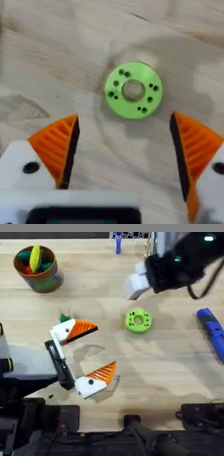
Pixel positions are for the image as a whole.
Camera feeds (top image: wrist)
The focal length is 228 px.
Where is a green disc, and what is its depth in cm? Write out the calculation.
Location: (134, 90)
Edges: (104, 90), (162, 90)
Apparent size = 162 - 104 = 58 px
True size ≈ 8.9 cm
Depth = focal length · true size / apparent size = 228 · 8.9 / 58 = 35.0 cm
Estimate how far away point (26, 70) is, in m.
0.379
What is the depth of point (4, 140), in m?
0.408
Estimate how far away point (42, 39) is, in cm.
36.7
